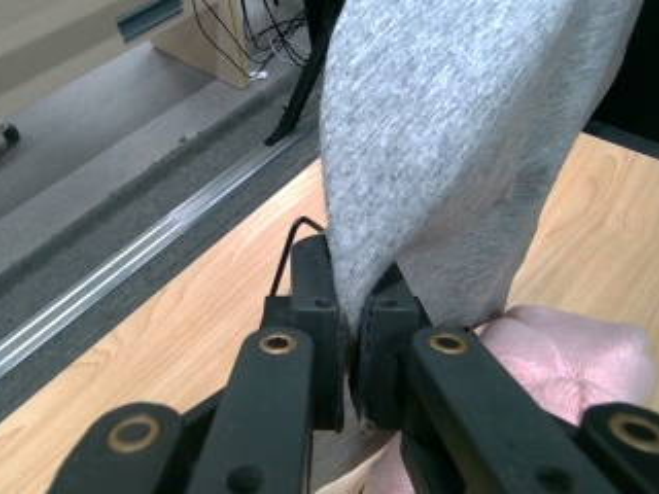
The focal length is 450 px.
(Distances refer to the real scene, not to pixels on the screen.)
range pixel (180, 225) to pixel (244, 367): 4 ft
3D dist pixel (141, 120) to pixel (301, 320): 5 ft
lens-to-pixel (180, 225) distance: 4 ft
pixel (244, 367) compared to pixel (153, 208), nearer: pixel (244, 367)
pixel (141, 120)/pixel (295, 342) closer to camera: pixel (295, 342)
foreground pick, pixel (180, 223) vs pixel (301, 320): pixel (301, 320)
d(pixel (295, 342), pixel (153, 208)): 4 ft
